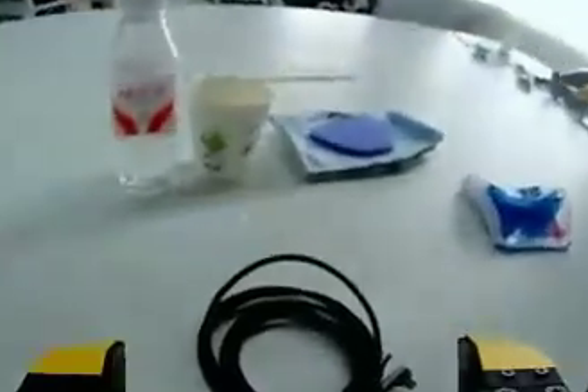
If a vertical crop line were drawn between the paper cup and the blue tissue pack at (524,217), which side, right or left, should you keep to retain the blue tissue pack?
right
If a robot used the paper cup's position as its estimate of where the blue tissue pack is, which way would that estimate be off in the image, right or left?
left
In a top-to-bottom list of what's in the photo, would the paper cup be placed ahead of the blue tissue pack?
yes
